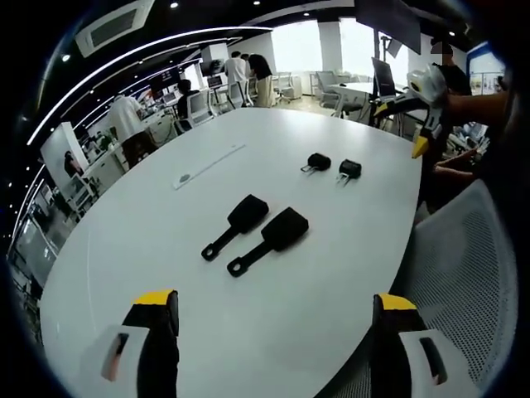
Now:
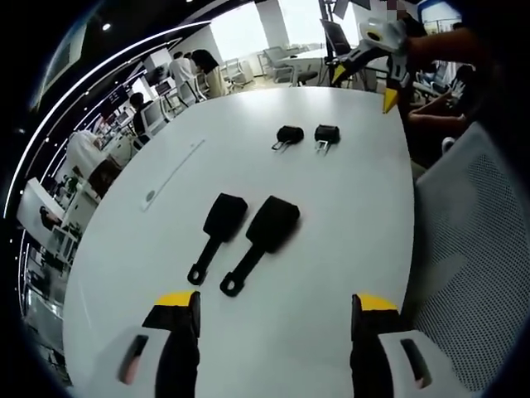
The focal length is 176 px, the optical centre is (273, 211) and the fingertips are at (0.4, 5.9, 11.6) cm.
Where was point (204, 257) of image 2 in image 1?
[220, 240]
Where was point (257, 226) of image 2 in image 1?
[272, 228]
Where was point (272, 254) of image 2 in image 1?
[278, 253]
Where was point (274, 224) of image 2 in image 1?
[286, 230]
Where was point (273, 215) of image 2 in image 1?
[287, 222]
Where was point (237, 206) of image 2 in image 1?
[260, 208]
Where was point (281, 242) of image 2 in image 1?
[287, 245]
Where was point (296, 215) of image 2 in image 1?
[306, 228]
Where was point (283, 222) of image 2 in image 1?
[293, 230]
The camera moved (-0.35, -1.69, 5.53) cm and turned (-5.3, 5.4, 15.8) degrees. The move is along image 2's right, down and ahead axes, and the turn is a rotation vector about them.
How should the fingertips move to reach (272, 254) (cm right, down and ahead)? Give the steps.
Match in image 1: (278, 253)
Lens distortion: small
Corrected for the turn = (278, 253) rotated by (5.3, -5.4, -15.8) degrees = (270, 236)
Shift in y = 236 - 254 = -18 px
Pixels from centre = 236 - 211 = 25 px
Depth = (focal length * move down - pixels from centre * move ahead) / shift = (176 * (-1.69) - 25 * 5.53) / (-18) = (-297.44 - 138.25) / (-18) = -435.69 / (-18) = 24.2 cm
Right of the camera ~ -0.1 cm
Down from the camera ~ 6.1 cm
Offset = (right, down, depth) - fingertips = (-0.1, 6.1, 24.2) - (0.4, 5.9, 11.6) = (-0.5, 0.2, 12.6) cm
Is that point where the fingertips would close? no
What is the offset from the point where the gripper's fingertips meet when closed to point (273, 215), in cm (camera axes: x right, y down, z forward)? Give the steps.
Match in image 1: (287, 222)
Lens distortion: small
Corrected for the turn = (287, 222) rotated by (5.3, -5.4, -15.8) degrees = (271, 204)
Shift in y = 204 - 215 = -11 px
Pixels from centre = 204 - 211 = -7 px
Depth = (focal length * move down - pixels from centre * move ahead) / shift = (176 * (-1.69) - (-7) * 5.53) / (-11) = (-297.44 - (-38.71)) / (-11) = -258.73 / (-11) = 23.5 cm
Right of the camera = (x - centre x) * depth / focal length = (273 - 273) * 23.5 / 176 = 0.0 cm
Down from the camera = (y - centre y) * depth / focal length = (215 - 211) * 23.5 / 176 = 0.5 cm
Offset = (right, down, depth) - fingertips = (0.0, 0.5, 23.5) - (0.4, 5.9, 11.6) = (-0.4, -5.4, 11.9) cm
Is that point where the fingertips would close? no
